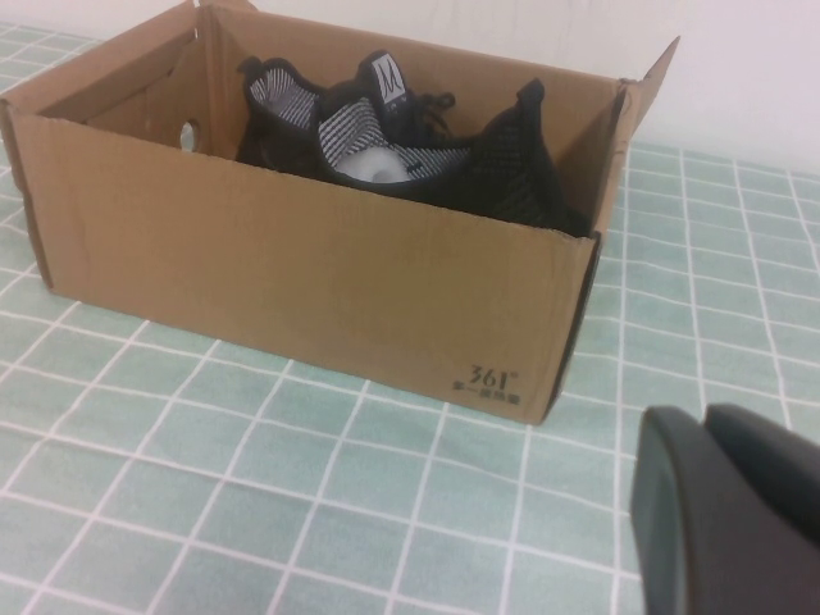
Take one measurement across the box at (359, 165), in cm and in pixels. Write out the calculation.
Actual size ≈ 30.2 cm
Opposite edges: (35, 76), (603, 233)
Apparent size = √((603 − 35)² + (233 − 76)²) = 589 px
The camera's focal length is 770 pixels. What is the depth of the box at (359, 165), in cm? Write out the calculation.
Distance = focal length × actual size ÷ apparent size = 770 × 30.2 ÷ 589 = 39.5 cm
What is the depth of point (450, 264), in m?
0.374
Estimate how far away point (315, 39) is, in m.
0.539
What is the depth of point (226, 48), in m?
0.562
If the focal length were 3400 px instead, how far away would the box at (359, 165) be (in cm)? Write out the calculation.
Distance = focal length × actual size ÷ apparent size = 3400 × 30.2 ÷ 589 = 174.3 cm
